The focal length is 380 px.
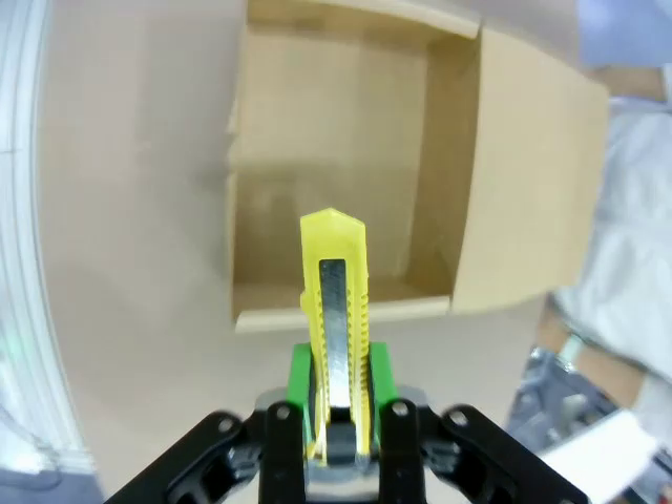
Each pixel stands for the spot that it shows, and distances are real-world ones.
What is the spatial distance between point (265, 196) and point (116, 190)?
5.28 inches

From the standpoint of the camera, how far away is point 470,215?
0.295 metres

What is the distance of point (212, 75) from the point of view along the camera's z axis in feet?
0.932

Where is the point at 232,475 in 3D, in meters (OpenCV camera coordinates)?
(-0.031, 0.063, 0.097)

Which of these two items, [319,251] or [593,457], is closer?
[319,251]

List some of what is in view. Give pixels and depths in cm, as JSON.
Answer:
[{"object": "utility knife", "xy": [335, 314], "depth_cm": 12.6}]

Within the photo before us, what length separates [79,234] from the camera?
0.288 metres

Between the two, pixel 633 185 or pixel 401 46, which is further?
pixel 633 185

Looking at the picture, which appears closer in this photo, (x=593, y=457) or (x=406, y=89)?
(x=406, y=89)

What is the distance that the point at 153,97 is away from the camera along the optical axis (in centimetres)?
27.5

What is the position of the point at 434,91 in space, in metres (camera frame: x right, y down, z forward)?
(0.092, -0.158, 0.325)

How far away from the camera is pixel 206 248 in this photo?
32.6 centimetres

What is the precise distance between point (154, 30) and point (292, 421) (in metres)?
0.320

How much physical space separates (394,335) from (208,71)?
323 mm

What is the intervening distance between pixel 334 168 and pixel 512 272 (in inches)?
7.54

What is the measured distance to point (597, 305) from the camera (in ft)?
1.483

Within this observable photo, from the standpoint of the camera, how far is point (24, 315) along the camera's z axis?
0.400 metres

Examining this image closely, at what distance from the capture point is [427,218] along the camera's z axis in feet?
1.162
